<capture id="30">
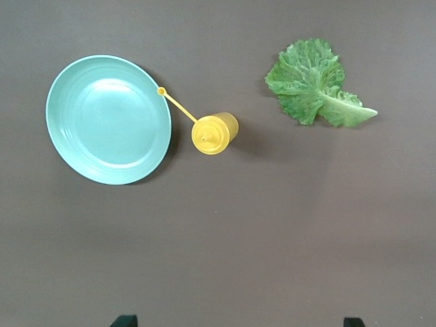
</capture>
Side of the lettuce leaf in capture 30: right.
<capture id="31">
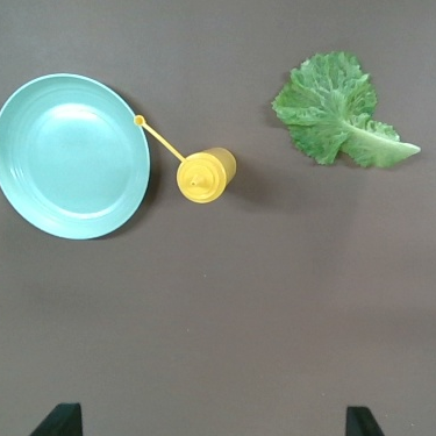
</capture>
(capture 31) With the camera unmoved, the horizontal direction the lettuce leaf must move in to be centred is left.
